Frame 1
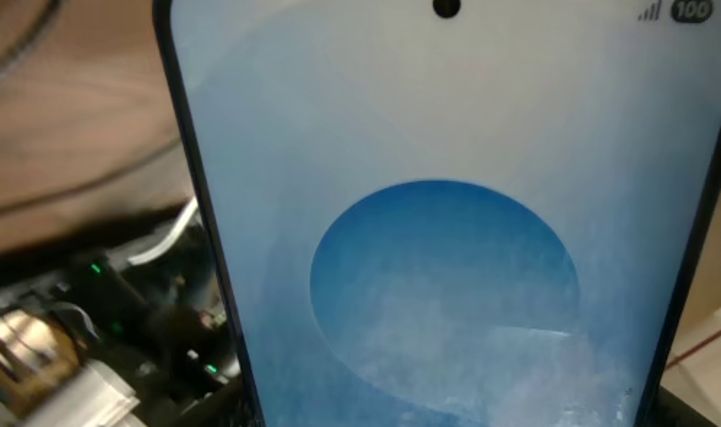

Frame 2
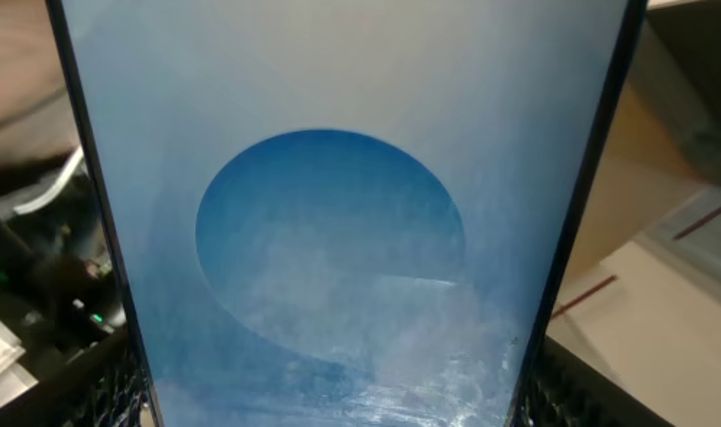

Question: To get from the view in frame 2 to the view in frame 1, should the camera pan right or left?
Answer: left

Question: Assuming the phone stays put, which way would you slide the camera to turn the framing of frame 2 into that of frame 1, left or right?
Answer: left

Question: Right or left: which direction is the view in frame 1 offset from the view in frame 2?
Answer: left

